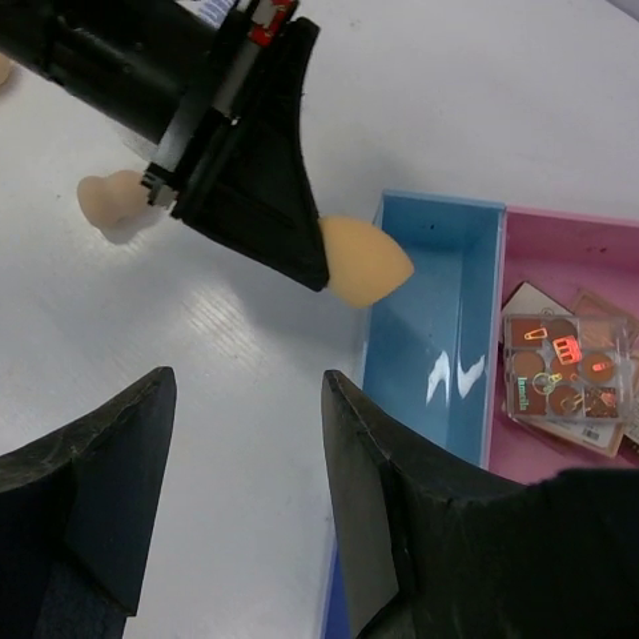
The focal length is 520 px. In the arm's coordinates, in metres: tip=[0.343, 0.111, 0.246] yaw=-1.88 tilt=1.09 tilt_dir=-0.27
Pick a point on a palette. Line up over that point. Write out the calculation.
Palette: pixel (569, 366)
Spot straight below the gripper: (279, 413)
Gap right in the image ≈ 0.179 m
Gap up in the image ≈ 0.027 m
Image right, in the arm's axes = (cos(yaw), sin(yaw)) = (cos(-1.88), sin(-1.88)) = (-0.304, -0.953)
Image up, in the arm's axes = (-sin(yaw), cos(yaw)) = (0.953, -0.304)
Move = gap right × image right + gap up × image up = 0.179 × (-0.304, -0.953) + 0.027 × (0.953, -0.304) = (-0.029, -0.179) m
Goal = tip + move = (0.343, 0.111) + (-0.029, -0.179) = (0.314, -0.068) m
Distance to move = √((-0.029)² + (-0.179)²) = 0.181 m
Lined up before the move (within 0.02 m)? 0.181 ≥ 0.02, so no
